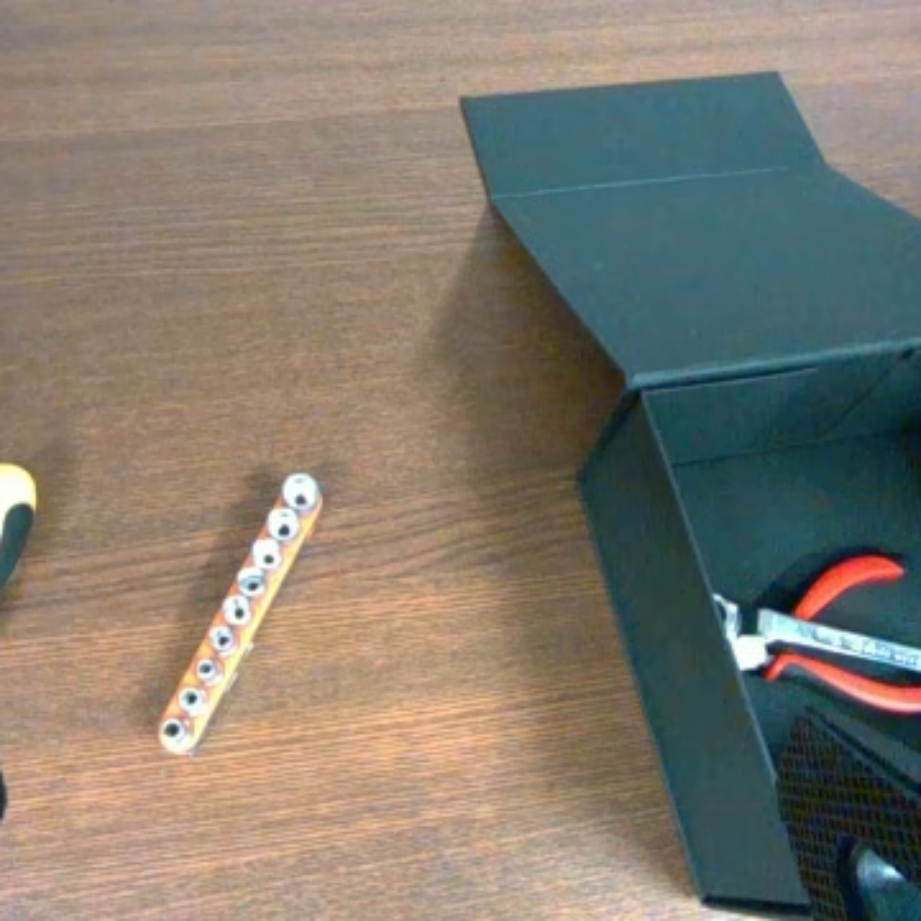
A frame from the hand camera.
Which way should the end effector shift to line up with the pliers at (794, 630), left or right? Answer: Right
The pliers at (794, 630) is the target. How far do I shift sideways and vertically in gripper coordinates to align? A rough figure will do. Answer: Right 16 cm; down 14 cm
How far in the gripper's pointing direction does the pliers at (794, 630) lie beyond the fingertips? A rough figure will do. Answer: 21 cm
